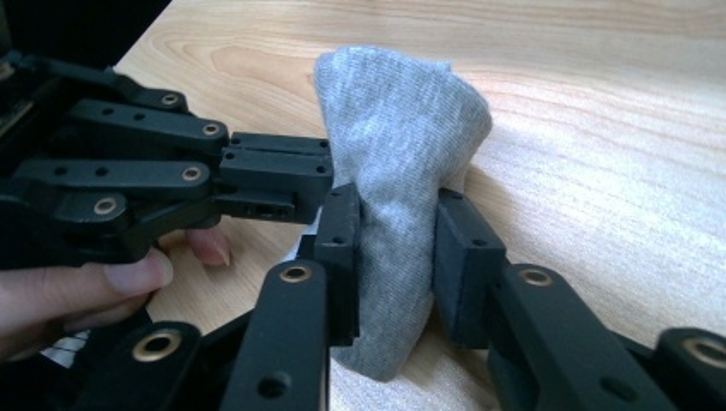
Which one is farther, camera-wise: pixel (387, 247) or pixel (588, 117)? Reply in plain English.
Answer:
Pixel (588, 117) is further.
Which one is farther, camera-wise: pixel (254, 52) or pixel (214, 206)? Reply in plain English.
Answer:
Pixel (254, 52) is further.
Which one is farther, camera-wise: pixel (305, 83) or pixel (507, 151)? Reply in plain English.
Answer:
Pixel (305, 83) is further.
